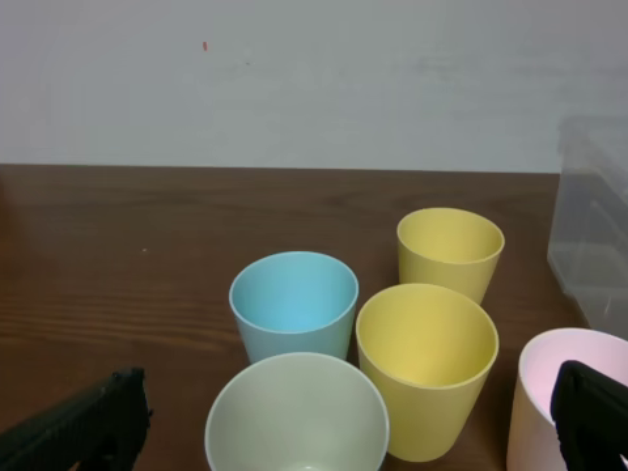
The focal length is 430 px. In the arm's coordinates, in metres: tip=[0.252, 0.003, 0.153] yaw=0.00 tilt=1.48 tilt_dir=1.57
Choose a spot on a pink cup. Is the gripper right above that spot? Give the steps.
Pink cup: at (593, 347)
Spot straight below the gripper: below the image
Error right in the image: about 0.137 m
Error up in the image: about 0.098 m
Image right, in the arm's axes = (cos(yaw), sin(yaw)) = (cos(0.00), sin(0.00)) = (1.000, 0.000)
Image up, in the arm's axes = (-sin(yaw), cos(yaw)) = (0.000, 1.000)
Move = error right * image right + error up * image up = 0.137 * (1.000, 0.000) + 0.098 * (0.000, 1.000) = (0.137, 0.098) m
Goal = tip + move = (0.252, 0.003) + (0.137, 0.098) = (0.389, 0.101) m
Length of the move = sqrt(0.137^2 + 0.098^2) = 0.168 m
Lined up (within 0.02 m)? 0.168 >= 0.02, so no
